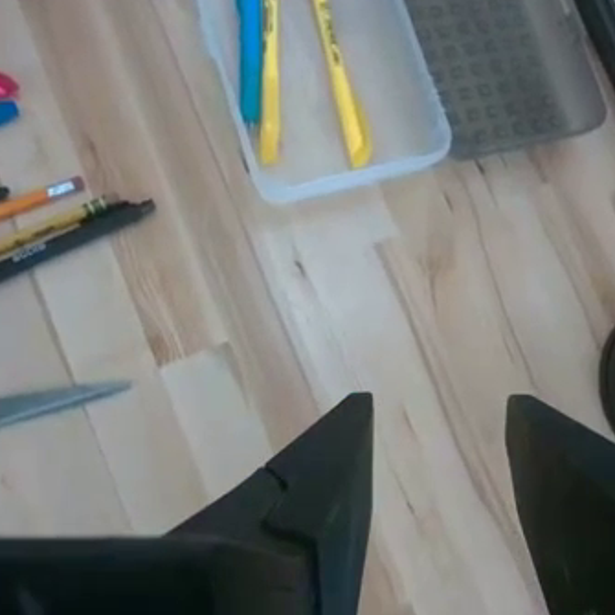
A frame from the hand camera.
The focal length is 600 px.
If you slide a sheet of paper up over the printed photo from its bottom edge, which of the blue pen at (256, 32) or the yellow pencil at (67, 219) gets hidden first? Answer: the yellow pencil
If objects in the photo were listed from top to bottom, which of the yellow pen at (357, 136) or the blue pen at (256, 32) would come earlier? Answer: the blue pen
Suppose a straight sweep across the picture passes the blue pen at (256, 32) and then the yellow pen at (357, 136). Does it end on the right or left side? Answer: right
Looking from the camera, on which side of the blue pen at (256, 32) would you fail to find the yellow pencil at (67, 219), left or right? Answer: right
If someone wants to set a spoon beside the yellow pencil at (67, 219) on the same side as the gripper, which side, left or right, in the camera's view should they use? Answer: right
